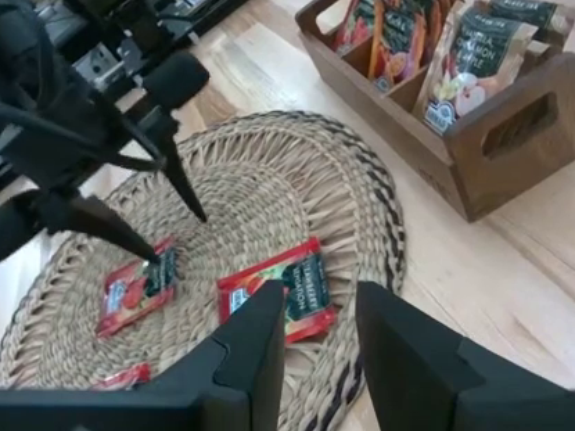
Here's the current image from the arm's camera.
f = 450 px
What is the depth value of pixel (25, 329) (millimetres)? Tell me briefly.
From the viewpoint of this photo, pixel (25, 329) is 390 mm away.
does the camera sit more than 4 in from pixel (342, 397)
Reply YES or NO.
YES
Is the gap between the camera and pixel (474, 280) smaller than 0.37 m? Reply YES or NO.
YES
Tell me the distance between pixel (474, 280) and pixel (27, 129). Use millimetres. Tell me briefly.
Pixel (27, 129) lies at a distance from pixel (474, 280) of about 244 mm.
